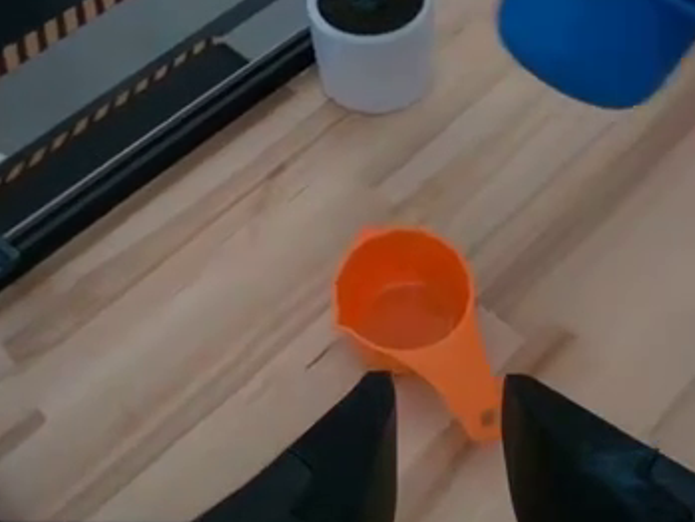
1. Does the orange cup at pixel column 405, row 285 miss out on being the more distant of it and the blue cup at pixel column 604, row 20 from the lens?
No.
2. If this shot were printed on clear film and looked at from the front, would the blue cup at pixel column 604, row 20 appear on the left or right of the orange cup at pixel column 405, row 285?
Right.
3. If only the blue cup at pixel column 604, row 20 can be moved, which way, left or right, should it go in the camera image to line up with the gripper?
Left.
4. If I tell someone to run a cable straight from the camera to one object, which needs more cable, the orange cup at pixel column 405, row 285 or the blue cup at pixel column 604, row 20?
The orange cup.
